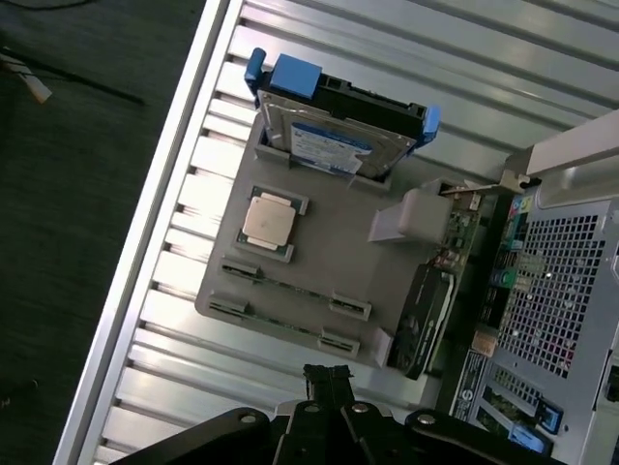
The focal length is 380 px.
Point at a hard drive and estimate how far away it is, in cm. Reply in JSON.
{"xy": [336, 128], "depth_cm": 24.5}
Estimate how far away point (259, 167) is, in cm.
37.2
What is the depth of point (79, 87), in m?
1.216
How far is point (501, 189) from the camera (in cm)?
26.8
